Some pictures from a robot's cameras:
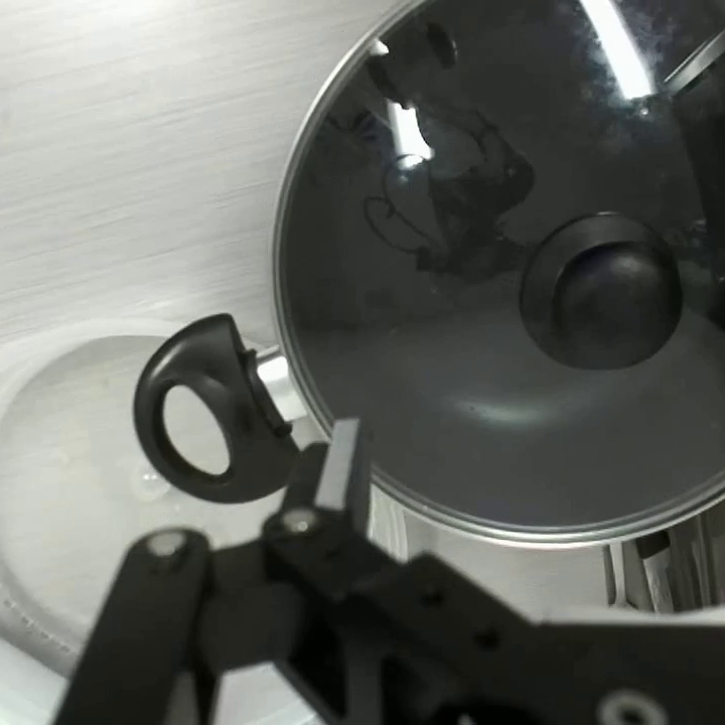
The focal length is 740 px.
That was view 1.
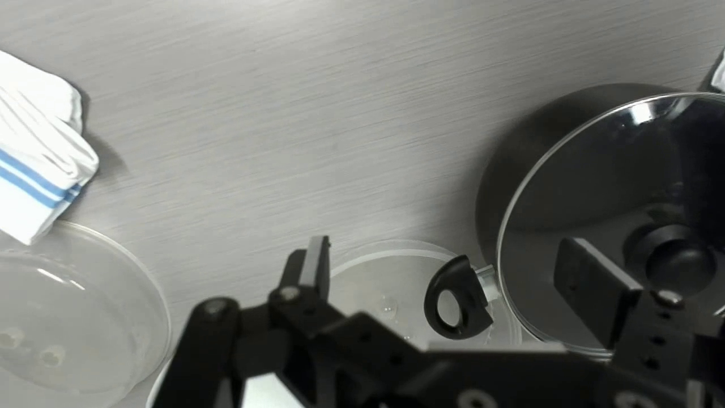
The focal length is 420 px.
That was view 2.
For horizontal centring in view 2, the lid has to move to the left.
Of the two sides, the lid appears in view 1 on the right.
